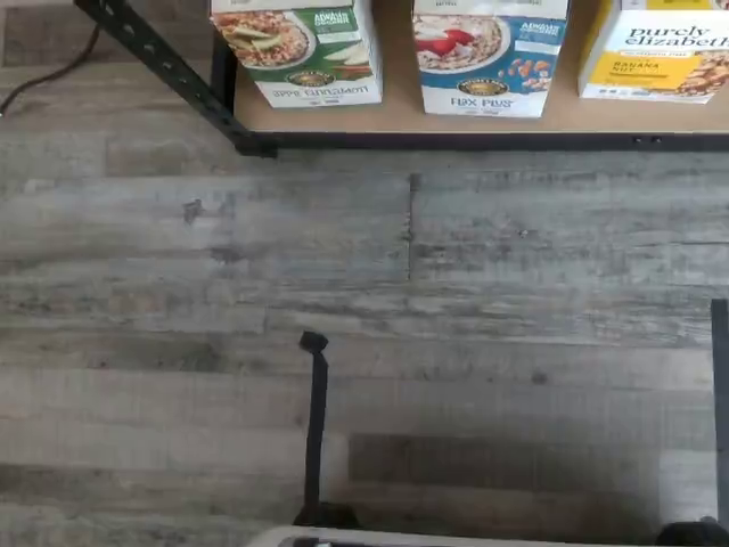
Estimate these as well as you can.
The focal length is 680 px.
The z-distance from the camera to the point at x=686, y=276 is 78 centimetres.
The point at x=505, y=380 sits 80 centimetres from the camera.
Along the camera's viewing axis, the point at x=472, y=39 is 59 centimetres out.
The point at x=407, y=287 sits 82 centimetres from the camera.
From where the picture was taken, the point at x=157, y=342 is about 87 centimetres away.
